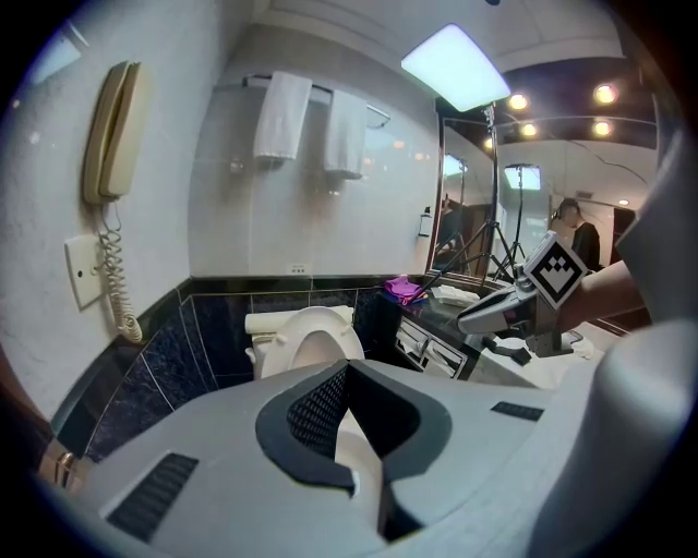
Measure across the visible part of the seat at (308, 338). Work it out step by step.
Real size ~ 27.8 cm
Edges: (269, 346), (354, 329)
Size in the image = sqrt((354 - 269)**2 + (346 - 329)**2) = 87 px
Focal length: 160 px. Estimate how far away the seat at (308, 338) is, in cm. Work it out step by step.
Distance = focal length * real size / size in the image = 160 * 27.8 / 87 = 51.1 cm
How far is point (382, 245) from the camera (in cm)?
77.8
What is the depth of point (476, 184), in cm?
101.6
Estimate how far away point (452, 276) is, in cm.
92.0
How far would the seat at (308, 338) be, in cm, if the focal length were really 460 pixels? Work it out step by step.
Distance = focal length * real size / size in the image = 460 * 27.8 / 87 = 147.0 cm
